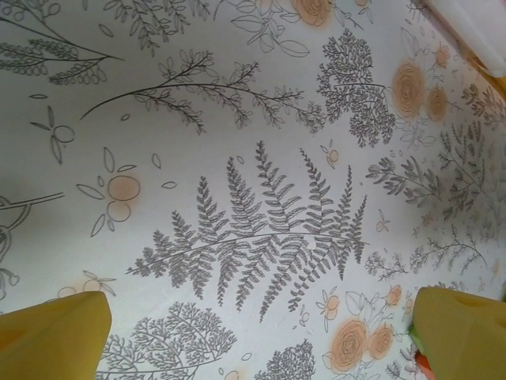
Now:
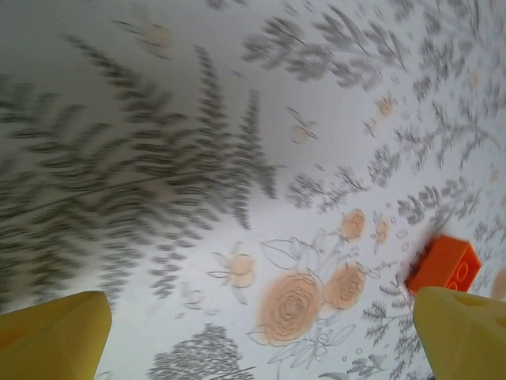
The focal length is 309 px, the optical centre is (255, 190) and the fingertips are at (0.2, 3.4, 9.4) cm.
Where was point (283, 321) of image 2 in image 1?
[342, 354]
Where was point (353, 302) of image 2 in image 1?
[383, 355]
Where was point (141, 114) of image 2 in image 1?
[315, 195]
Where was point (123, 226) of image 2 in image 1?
[288, 258]
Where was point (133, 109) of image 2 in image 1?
[313, 192]
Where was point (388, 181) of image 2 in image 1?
[419, 271]
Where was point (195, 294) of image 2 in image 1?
[306, 315]
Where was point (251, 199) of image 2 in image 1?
[348, 260]
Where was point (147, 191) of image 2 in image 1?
[304, 240]
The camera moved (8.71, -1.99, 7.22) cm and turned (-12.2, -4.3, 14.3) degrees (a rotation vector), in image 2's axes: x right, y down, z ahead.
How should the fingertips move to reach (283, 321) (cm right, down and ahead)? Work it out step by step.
Match in image 1: (342, 354)
Lens distortion: small
Corrected for the turn = (342, 354) rotated by (12.2, 4.3, -14.3) degrees = (388, 254)
Parallax in x = 388 − 283 = 105 px
Pixels from centre = 388 − 255 = 133 px
Depth = (focal length × move right − pixels from centre × move ahead) / parallax = (309 × 8.71 − 133 × 7.22) / 105 = (2691.39 − 960.26) / 105 = 1731.13 / 105 = 16.5 cm
Right of the camera = (x − centre x) × depth / focal length = (283 − 255) × 16.5 / 309 = 1.5 cm
Down from the camera = (y − centre y) × depth / focal length = (321 − 190) × 16.5 / 309 = 7.0 cm
From the fingertips = (right, down, depth) − fingertips = (1.5, 7.0, 16.5) − (0.2, 3.4, 9.4) = (1.3, 3.6, 7.1) cm
If I closed now, would that point be between the fingertips? no
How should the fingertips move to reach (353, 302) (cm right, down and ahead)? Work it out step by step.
Match in image 1: (383, 355)
Lens distortion: small
Corrected for the turn = (383, 355) rotated by (12.2, 4.3, -14.3) degrees = (428, 246)
Parallax in x = 428 − 353 = 75 px
Pixels from centre = 428 − 255 = 173 px
Depth = (focal length × move right − pixels from centre × move ahead) / parallax = (309 × 8.71 − 173 × 7.22) / 75 = (2691.39 − 1249.06) / 75 = 1442.33 / 75 = 19.2 cm
Right of the camera = (x − centre x) × depth / focal length = (353 − 255) × 19.2 / 309 = 6.1 cm
Down from the camera = (y − centre y) × depth / focal length = (302 − 190) × 19.2 / 309 = 7.0 cm
From the fingertips = (right, down, depth) − fingertips = (6.1, 7.0, 19.2) − (0.2, 3.4, 9.4) = (5.9, 3.6, 9.8) cm
If I closed now, would that point be between the fingertips? no
